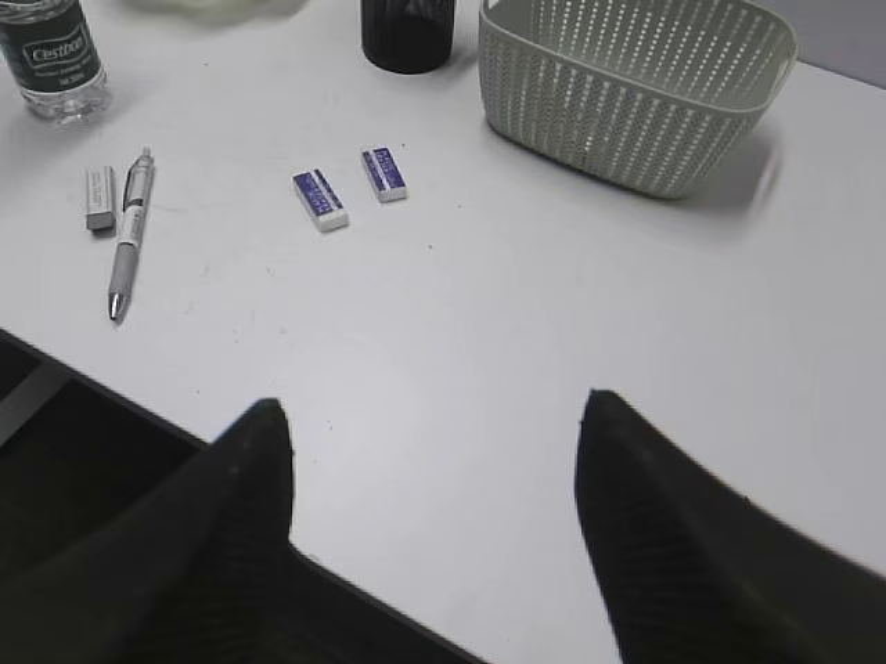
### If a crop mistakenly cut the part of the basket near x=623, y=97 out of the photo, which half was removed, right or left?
Right.

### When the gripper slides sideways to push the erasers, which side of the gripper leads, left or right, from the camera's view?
Left.

